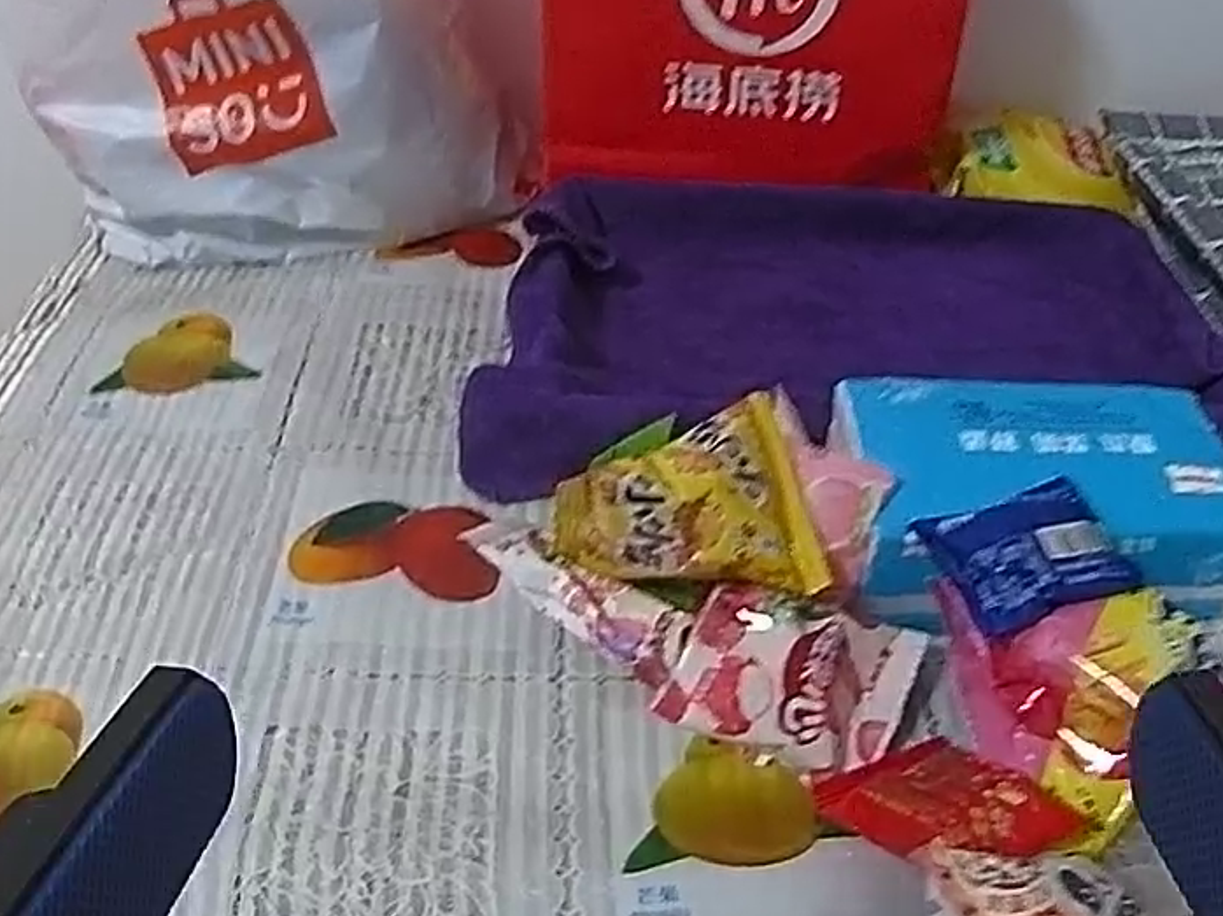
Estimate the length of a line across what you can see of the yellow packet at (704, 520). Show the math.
Real size ≈ 8.5 cm
Opposite edges: (561, 562), (809, 490)
Size in the image = sqrt((809 - 561)^2 + (562 - 490)^2) = 258 px
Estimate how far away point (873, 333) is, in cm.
53.9
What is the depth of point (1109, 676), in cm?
29.8
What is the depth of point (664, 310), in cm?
54.4
